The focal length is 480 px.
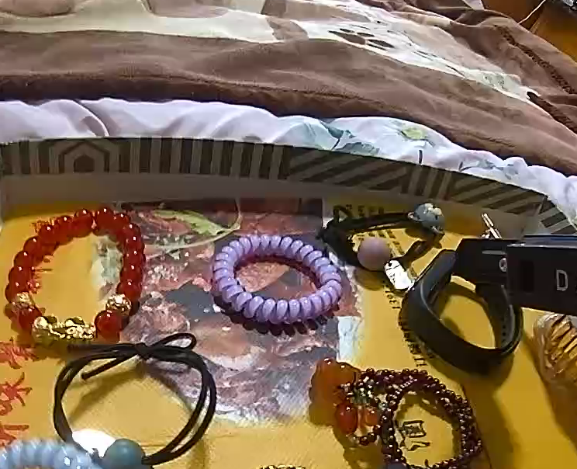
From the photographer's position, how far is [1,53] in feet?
1.625

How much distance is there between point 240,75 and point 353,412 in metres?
0.488

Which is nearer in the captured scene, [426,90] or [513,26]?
[426,90]

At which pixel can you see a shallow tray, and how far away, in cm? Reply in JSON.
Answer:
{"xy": [138, 158], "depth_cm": 22.6}

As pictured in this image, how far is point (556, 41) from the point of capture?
1.681 metres

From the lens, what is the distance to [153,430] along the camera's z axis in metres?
0.136

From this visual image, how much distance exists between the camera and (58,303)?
17.0 centimetres

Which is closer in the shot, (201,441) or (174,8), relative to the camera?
(201,441)

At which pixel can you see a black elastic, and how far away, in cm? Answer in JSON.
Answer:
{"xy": [136, 397], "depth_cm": 14.4}

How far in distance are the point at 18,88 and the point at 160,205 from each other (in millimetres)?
314

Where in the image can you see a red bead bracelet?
(75, 288)

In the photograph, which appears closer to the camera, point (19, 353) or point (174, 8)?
point (19, 353)

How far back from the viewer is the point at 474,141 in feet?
1.986

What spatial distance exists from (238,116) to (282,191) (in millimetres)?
229

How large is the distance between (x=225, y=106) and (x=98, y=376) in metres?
0.365

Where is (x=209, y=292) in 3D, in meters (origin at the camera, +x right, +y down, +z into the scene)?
(-0.032, 0.023, 0.189)

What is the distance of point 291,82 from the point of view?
0.568 meters

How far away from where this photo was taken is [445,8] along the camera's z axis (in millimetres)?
1608

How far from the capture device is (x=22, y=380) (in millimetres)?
140

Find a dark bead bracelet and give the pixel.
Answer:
(401, 421)

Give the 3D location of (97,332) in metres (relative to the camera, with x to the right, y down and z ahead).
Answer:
(-0.067, 0.032, 0.154)

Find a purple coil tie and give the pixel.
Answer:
(278,288)
